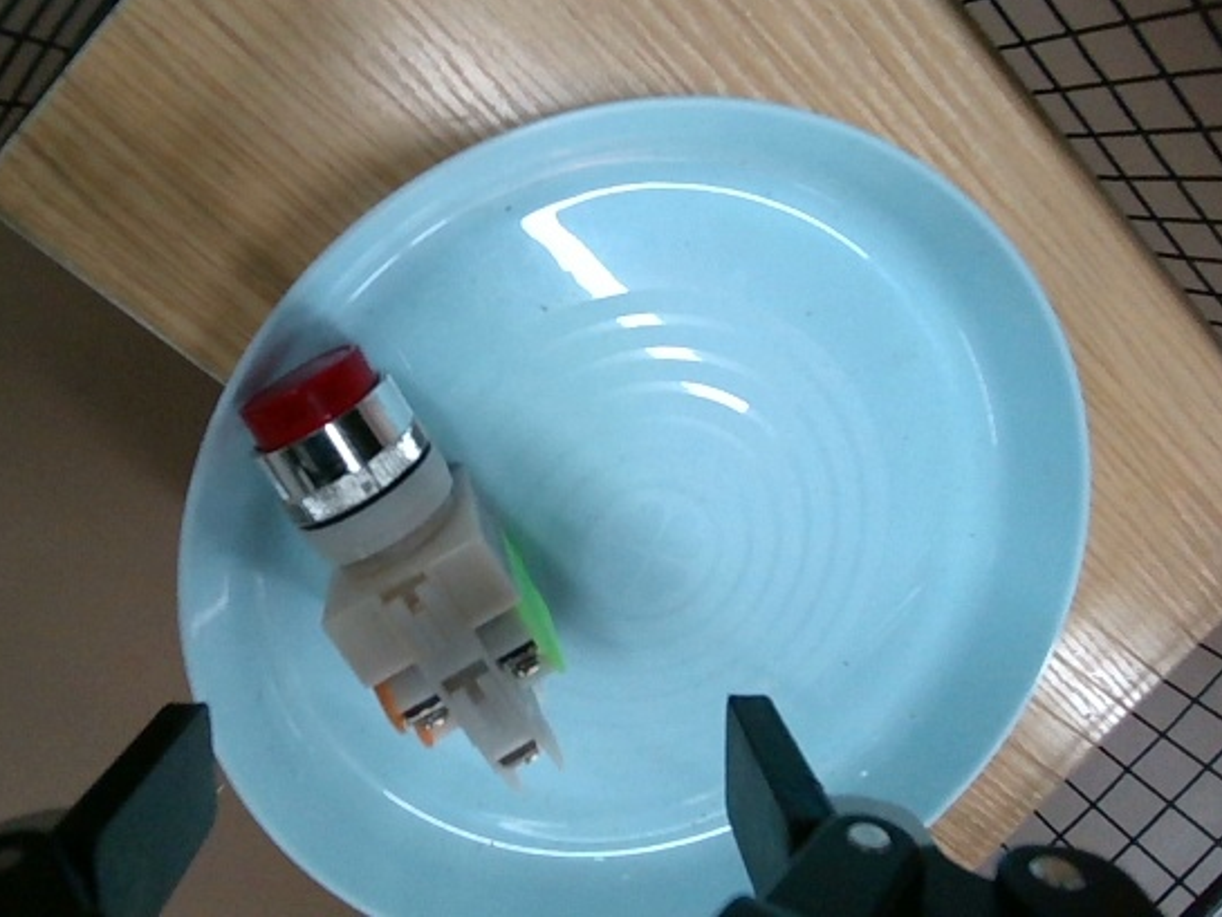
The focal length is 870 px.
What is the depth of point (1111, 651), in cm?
22.6
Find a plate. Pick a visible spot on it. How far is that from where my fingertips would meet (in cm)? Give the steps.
Where the fingertips would meet: at (474, 717), depth ≈ 16.4 cm
Plate: at (743, 368), depth ≈ 18.1 cm
Ahead = object depth − fingertip depth = 18.1 − 16.4 = 1.7 cm
Right of the fingertips ≈ 5.5 cm
Down from the fingertips ≈ -6.6 cm
Distance = √(ahead² + right² + down²) = √(1.7² + 5.5² + (-6.6)²) = 8.8 cm
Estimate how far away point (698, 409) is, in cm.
18.2
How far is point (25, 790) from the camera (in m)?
0.36
